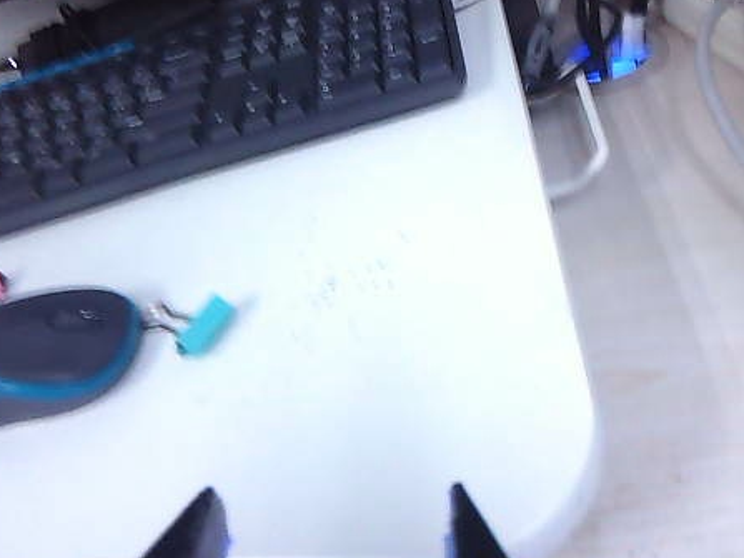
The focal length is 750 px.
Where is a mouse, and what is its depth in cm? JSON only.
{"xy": [32, 357], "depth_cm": 30.8}
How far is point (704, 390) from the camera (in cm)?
30.2
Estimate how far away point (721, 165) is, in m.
0.390
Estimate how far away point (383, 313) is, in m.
0.305
